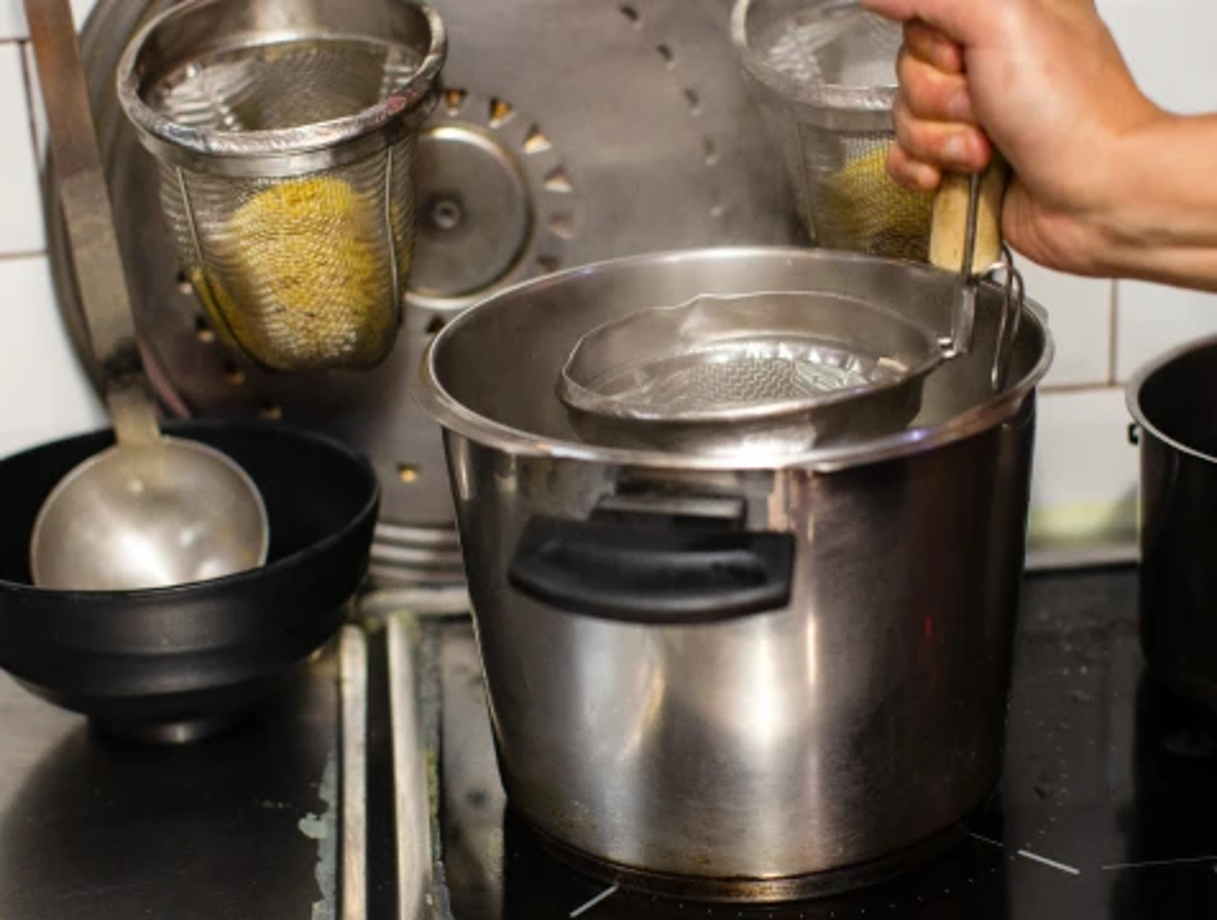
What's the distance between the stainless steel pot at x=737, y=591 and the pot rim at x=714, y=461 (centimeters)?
5.2 cm
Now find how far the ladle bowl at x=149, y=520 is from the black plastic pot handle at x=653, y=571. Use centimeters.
32.4 cm
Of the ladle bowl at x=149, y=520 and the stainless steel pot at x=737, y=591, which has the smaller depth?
The stainless steel pot
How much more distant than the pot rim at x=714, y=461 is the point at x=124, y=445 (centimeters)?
26.5 cm
